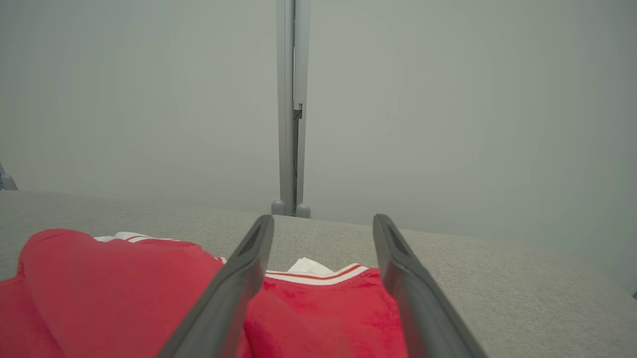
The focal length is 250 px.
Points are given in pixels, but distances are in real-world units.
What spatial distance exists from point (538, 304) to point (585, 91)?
0.542 meters

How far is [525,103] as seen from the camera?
0.516m

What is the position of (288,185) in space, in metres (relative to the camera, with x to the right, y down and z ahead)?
(-0.084, -0.036, 0.686)

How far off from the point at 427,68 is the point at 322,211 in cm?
42.3

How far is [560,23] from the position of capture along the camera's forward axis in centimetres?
45.2

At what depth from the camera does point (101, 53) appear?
600mm

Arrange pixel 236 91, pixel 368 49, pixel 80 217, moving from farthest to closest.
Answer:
pixel 236 91 → pixel 368 49 → pixel 80 217

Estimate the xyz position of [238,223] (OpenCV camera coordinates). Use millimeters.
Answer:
(-111, 35, 339)

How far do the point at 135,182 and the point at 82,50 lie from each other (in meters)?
0.362

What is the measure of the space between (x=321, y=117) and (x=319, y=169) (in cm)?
13.1

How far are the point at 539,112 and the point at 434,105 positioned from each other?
0.224 meters

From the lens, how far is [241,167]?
2.226 ft

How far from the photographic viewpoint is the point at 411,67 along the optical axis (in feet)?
1.724

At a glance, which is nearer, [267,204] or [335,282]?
[335,282]

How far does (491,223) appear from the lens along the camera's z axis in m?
0.632

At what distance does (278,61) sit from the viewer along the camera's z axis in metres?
0.566

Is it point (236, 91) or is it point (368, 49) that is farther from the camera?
point (236, 91)

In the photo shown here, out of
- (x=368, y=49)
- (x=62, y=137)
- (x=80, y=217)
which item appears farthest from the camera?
(x=62, y=137)

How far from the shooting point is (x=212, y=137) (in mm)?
654

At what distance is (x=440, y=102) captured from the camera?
0.543m

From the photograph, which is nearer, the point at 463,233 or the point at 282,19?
the point at 282,19

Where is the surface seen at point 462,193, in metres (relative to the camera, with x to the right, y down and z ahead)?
(0.361, -0.013, 0.613)

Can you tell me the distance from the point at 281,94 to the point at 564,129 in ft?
2.113
